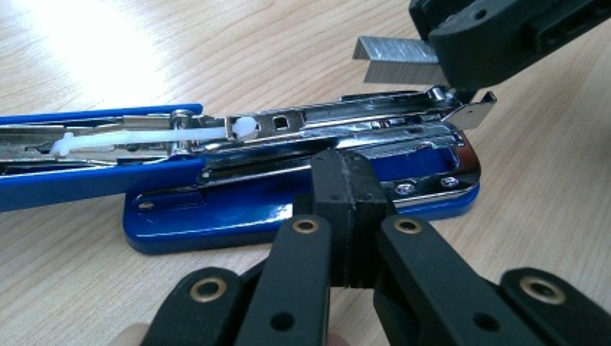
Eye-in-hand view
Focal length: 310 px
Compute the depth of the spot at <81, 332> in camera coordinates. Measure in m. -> It's roughly 0.093 m from the lens.
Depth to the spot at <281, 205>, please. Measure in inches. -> Its depth is about 4.3 in.
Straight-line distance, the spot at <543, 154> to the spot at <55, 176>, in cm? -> Straight line: 19.0 cm.
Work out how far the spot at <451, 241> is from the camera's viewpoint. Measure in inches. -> Roughly 4.6 in.
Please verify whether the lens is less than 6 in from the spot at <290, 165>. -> Yes.
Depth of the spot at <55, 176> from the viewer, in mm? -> Close to 84 mm.
